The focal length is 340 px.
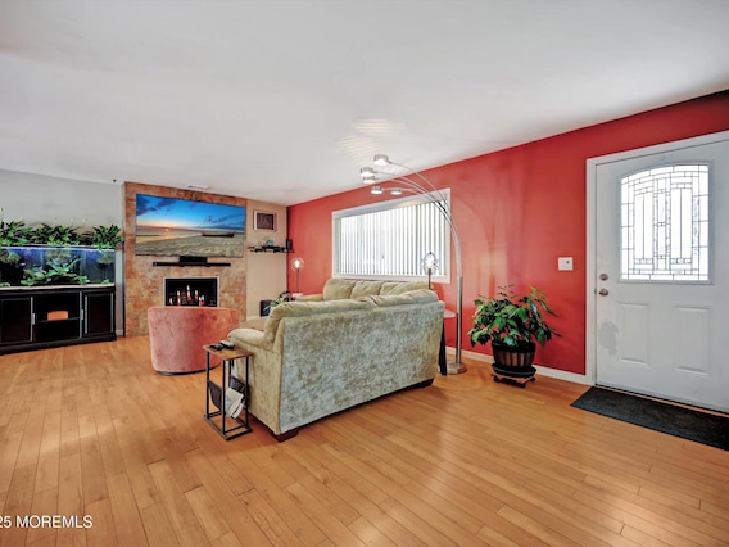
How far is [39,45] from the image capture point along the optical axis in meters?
2.19

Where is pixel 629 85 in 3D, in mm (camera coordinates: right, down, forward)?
(2029, -1438, 2533)

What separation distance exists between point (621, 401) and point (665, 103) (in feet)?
8.52

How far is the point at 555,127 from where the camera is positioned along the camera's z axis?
3.34m

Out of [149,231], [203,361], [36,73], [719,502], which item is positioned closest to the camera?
[719,502]

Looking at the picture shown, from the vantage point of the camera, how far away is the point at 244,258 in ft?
23.6

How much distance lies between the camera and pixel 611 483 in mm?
1860

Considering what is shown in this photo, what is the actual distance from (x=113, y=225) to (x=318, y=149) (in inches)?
161

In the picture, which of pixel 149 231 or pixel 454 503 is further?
pixel 149 231

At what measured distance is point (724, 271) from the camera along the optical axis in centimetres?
261

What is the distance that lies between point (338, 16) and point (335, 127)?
1573mm

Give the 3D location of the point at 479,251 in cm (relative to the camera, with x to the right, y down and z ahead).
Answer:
(145, -28, 423)

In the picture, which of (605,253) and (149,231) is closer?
(605,253)

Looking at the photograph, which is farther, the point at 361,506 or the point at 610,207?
the point at 610,207

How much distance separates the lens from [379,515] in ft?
5.43

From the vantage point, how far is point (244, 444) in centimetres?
232

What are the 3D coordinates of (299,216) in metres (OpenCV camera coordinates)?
(-1.43, -1.27, 7.61)

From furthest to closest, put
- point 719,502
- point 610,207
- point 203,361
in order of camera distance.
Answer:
1. point 203,361
2. point 610,207
3. point 719,502

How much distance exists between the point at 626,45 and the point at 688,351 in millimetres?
2449

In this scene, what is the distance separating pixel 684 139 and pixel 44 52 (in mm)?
4815

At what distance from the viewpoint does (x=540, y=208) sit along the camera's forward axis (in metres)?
3.65

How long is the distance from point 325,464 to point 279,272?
20.0 feet

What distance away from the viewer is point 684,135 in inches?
110
